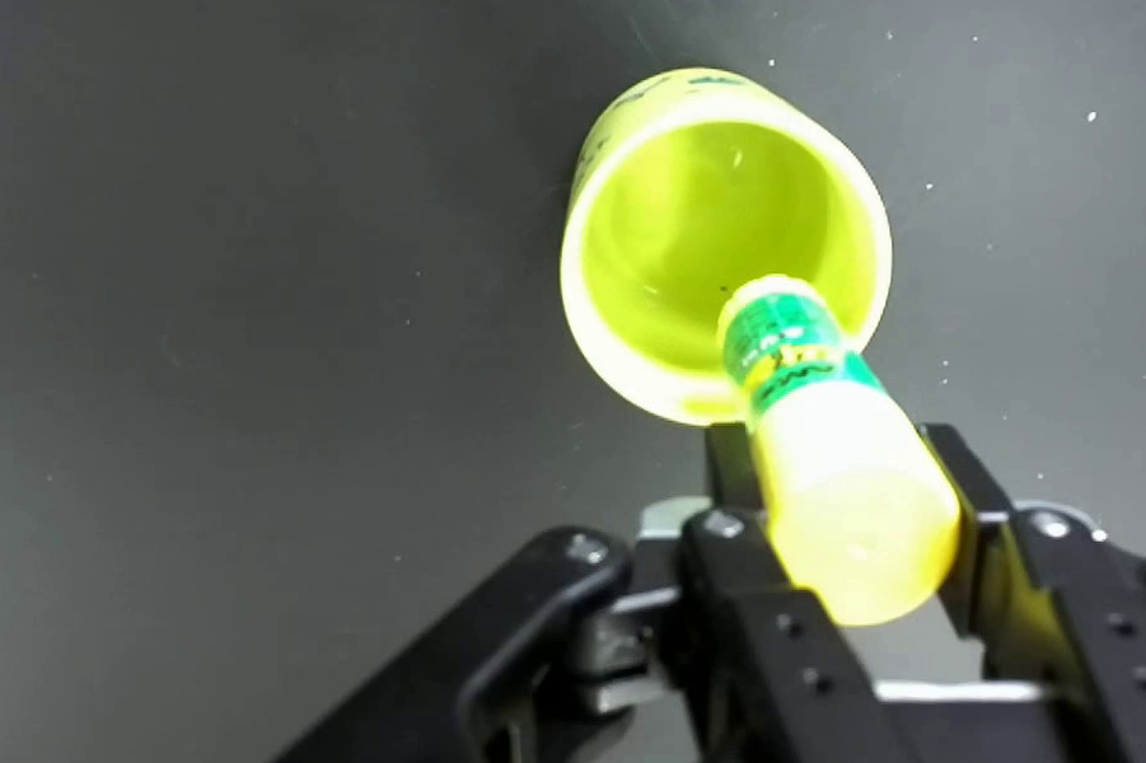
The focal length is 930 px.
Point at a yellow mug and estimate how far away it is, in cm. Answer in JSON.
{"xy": [723, 199], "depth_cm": 32.2}
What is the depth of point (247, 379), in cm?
34.6
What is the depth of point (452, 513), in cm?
37.5
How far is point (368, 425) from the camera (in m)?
0.36
